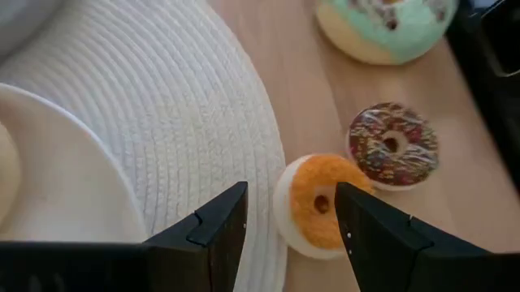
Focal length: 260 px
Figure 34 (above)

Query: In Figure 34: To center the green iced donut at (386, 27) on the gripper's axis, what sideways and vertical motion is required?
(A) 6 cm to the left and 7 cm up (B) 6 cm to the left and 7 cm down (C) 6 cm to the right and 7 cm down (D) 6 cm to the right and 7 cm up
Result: (D)
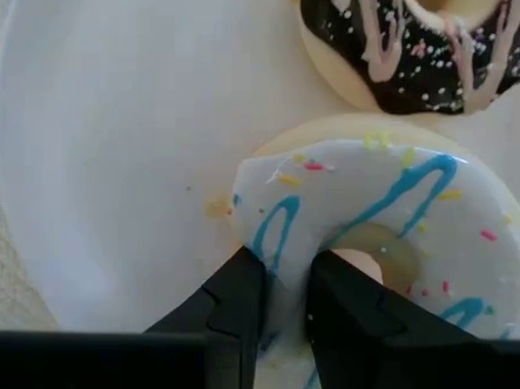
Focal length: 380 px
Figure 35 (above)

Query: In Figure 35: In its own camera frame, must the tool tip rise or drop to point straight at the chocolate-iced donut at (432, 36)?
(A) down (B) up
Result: (B)
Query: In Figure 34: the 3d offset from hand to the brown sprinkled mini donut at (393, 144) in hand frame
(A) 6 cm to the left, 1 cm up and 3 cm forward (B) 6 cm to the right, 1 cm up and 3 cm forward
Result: (B)
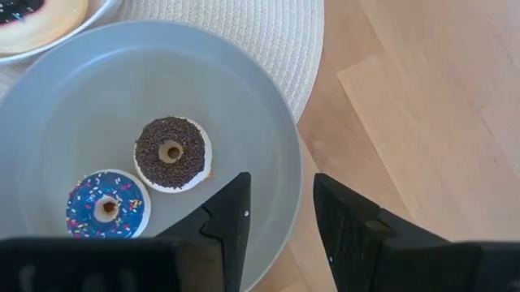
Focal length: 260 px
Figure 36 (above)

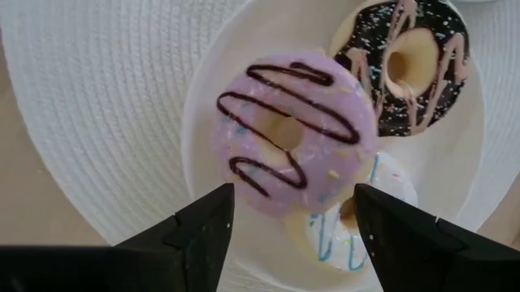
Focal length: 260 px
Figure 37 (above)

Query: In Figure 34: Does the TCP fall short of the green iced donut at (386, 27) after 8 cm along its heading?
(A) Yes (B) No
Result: (B)
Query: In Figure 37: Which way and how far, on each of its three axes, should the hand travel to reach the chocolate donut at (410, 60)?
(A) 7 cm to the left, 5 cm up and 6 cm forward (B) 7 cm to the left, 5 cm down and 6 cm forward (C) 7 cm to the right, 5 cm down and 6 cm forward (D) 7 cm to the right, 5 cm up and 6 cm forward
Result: (D)
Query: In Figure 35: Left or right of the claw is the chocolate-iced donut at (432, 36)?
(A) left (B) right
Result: (B)
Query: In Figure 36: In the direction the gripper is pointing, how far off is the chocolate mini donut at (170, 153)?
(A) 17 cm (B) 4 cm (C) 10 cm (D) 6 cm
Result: (D)
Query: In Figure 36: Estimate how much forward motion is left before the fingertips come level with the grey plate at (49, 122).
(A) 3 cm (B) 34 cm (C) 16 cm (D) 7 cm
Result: (D)
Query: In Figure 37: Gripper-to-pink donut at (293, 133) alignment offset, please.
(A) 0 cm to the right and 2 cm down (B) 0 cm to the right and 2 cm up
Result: (B)
